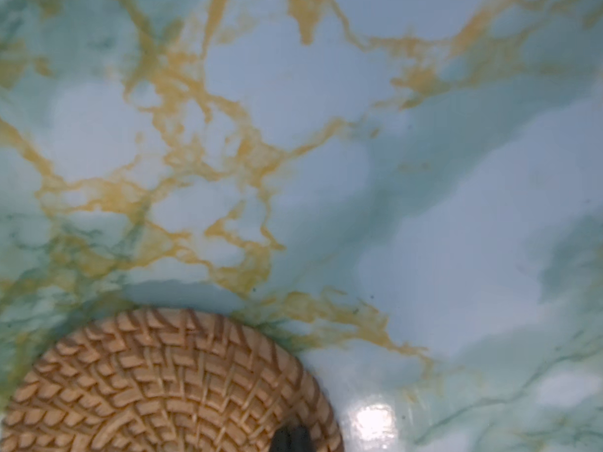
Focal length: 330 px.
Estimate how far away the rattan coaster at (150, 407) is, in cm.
9.5
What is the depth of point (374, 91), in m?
0.08
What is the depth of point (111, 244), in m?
0.09
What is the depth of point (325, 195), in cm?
8.6
